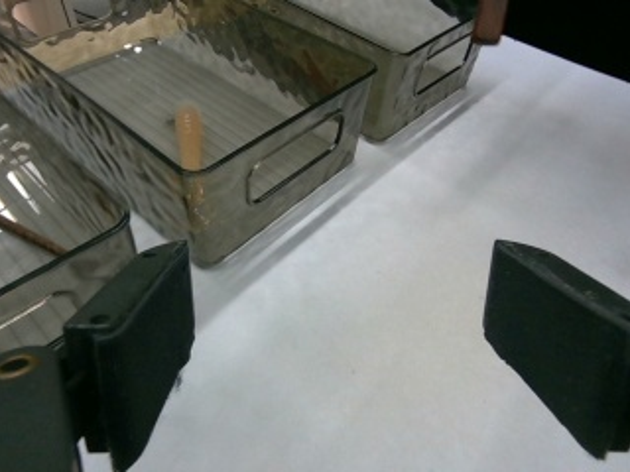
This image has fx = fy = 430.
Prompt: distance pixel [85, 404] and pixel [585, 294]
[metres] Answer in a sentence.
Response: My estimate is 0.084 m.

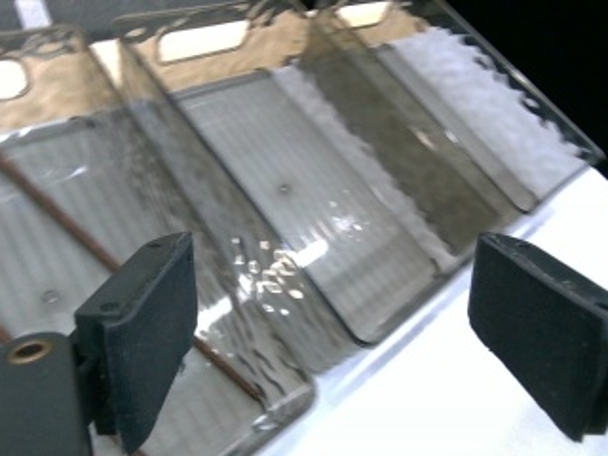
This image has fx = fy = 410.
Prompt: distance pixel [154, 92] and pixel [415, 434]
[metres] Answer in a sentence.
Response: My estimate is 0.275 m.

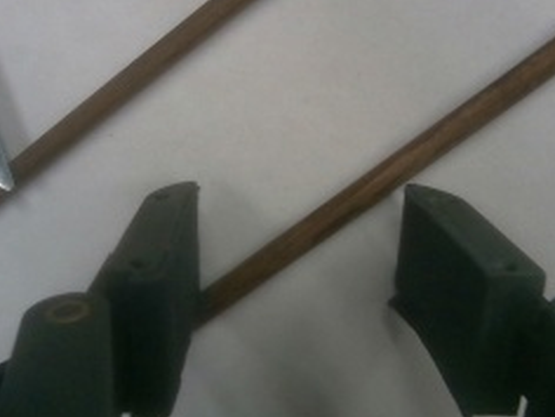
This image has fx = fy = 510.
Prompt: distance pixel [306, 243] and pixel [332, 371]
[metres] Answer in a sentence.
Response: My estimate is 0.027 m.

